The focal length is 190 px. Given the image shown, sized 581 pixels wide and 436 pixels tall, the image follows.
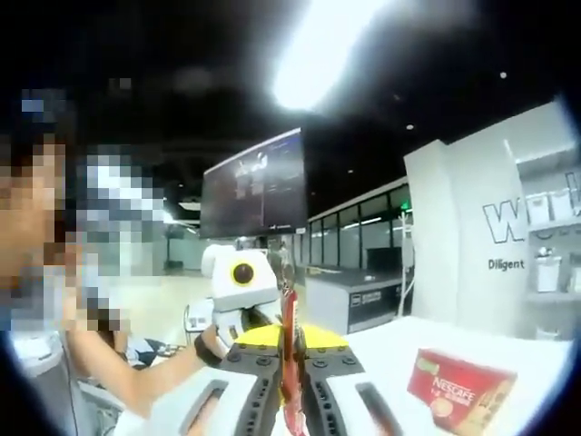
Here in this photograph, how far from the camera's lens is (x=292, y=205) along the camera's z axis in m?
0.554

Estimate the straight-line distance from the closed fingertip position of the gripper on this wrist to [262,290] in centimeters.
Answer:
8.8

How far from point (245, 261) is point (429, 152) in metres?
2.684

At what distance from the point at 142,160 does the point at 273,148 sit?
9.888ft

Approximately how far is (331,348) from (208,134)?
2577mm

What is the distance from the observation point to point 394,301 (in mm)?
2199

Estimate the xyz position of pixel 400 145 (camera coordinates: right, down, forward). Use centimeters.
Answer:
(149.6, -122.4, 211.6)

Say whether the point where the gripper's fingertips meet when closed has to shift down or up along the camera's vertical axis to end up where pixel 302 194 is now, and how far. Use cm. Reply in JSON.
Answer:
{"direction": "up", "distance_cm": 16.9}

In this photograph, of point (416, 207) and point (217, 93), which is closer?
point (217, 93)

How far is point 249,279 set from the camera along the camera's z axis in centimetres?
20.0

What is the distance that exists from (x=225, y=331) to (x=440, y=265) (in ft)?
8.043

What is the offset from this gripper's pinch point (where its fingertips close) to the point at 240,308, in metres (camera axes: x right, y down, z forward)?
(-0.069, 0.028, 0.072)

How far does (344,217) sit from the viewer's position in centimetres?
473.2

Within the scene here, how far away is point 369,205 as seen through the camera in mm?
3938

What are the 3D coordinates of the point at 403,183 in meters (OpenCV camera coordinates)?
(2.011, -0.918, 2.946)

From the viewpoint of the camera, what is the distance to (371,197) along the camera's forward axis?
12.393ft

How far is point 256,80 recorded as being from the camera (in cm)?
131.0

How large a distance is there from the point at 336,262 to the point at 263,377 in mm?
5127

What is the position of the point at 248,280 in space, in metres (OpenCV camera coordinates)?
(-0.047, 0.049, 0.199)

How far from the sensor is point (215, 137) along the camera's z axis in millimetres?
2094

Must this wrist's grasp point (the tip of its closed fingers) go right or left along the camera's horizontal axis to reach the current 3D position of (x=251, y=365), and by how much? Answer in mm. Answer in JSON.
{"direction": "left", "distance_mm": 31}

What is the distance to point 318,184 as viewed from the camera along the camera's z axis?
11.698ft

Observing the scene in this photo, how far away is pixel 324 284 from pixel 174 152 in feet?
9.375

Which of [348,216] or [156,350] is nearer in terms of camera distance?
[156,350]

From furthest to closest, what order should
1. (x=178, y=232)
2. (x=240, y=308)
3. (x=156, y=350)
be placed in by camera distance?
(x=178, y=232)
(x=156, y=350)
(x=240, y=308)

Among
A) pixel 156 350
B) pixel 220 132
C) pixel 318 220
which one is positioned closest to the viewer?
pixel 156 350
